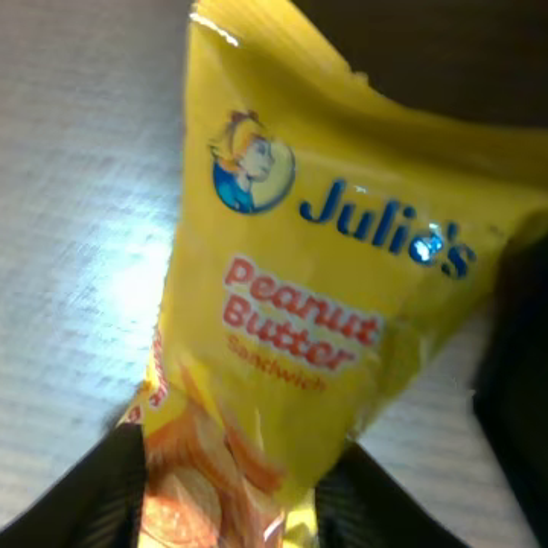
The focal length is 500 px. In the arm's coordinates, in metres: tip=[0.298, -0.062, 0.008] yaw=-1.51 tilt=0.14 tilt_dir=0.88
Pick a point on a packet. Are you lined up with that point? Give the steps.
Packet: at (363, 200)
Going straight down, the gripper lands at: (220, 448)
Error right in the picture ≈ 0.020 m
Error up in the picture ≈ 0.050 m
Picture right, in the arm's axes = (cos(yaw), sin(yaw)) = (cos(-1.51), sin(-1.51)) = (0.061, -0.998)
Picture up, in the arm's axes = (-sin(yaw), cos(yaw)) = (0.998, 0.061)
Move = error right × picture right + error up × picture up = 0.020 × (0.061, -0.998) + 0.050 × (0.998, 0.061) = (0.051, -0.017) m
New position = tip + move = (0.298, -0.062) + (0.051, -0.017) = (0.349, -0.079) m
Distance to move = √(0.051² + (-0.017)²) = 0.054 m
Lined up (within 0.02 m)? 0.054 ≥ 0.02, so no
